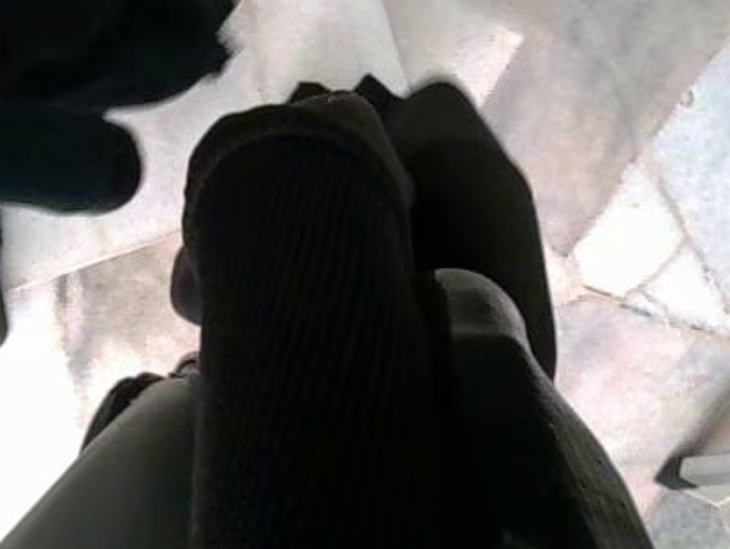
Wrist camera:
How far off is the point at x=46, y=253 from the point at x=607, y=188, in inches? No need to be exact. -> The 3D distance between the point at x=607, y=188 and the point at x=46, y=253 comes to 20 inches.
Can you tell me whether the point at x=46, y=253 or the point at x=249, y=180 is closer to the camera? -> The point at x=46, y=253 and the point at x=249, y=180 differ in depth, and the closer of them is the point at x=249, y=180.
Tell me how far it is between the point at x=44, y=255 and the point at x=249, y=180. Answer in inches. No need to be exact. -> Measured in 3D, the distance from the point at x=44, y=255 to the point at x=249, y=180 is 25 inches.
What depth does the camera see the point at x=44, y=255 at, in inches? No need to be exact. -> Relative to the camera, the point at x=44, y=255 sits at a depth of 25 inches.
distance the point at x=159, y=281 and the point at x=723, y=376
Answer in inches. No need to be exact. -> The 3D distance between the point at x=159, y=281 and the point at x=723, y=376 comes to 21 inches.
